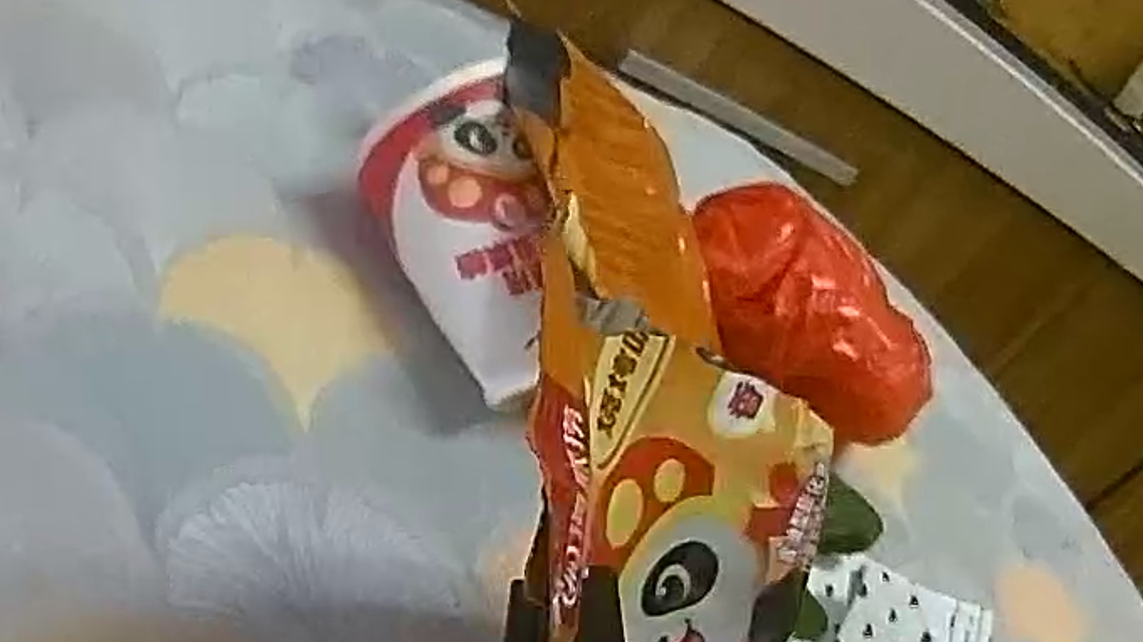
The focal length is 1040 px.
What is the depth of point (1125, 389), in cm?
69.4
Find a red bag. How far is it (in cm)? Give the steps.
Location: (805, 320)
Opposite edges: (698, 208), (911, 421)
Size in the image = √((911 - 698)² + (421 - 208)²) = 301 px
Actual size ≈ 8.4 cm
Depth = focal length · actual size / size in the image = 1040 · 8.4 / 301 = 29.0 cm
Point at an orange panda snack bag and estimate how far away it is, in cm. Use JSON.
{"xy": [684, 479], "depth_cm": 16.1}
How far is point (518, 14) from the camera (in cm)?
41.9
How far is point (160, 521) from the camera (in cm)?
17.0
